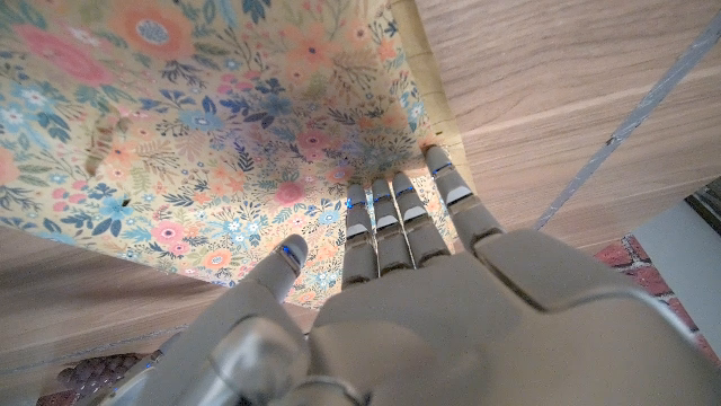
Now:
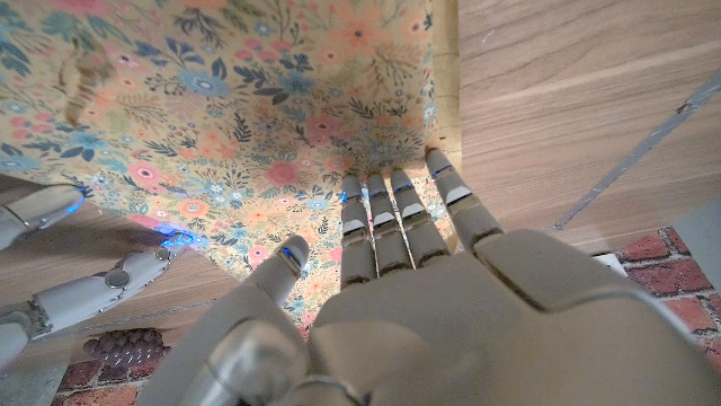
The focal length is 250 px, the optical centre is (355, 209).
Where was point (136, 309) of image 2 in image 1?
[118, 334]
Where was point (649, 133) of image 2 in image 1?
[587, 161]
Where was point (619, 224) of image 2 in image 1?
[580, 237]
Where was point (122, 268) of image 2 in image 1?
moved
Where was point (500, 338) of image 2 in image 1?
on the gripper
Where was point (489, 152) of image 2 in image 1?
hidden
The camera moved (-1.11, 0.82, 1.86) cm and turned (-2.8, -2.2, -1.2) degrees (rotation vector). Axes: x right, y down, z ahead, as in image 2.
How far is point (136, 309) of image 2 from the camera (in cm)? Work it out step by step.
In image 1: (118, 334)
Lens distortion: small, but non-square pixels can throw off triangulation
Depth ~ 34.4 cm
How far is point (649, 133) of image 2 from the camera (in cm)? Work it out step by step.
In image 1: (587, 161)
Lens distortion: small
With the camera's turn undone = (587, 161) rotated by (2.8, 2.2, 1.2) degrees = (609, 151)
Parallax in x = 609 - 649 = -40 px
Pixels from centre = 609 - 355 = 254 px
Depth = (focal length * move right - pixels from centre * move ahead) / parallax = (250 * (-1.11) - 254 * 1.86) / (-40) = (-277.5 - 472.44) / (-40) = -749.94 / (-40) = 18.7 cm
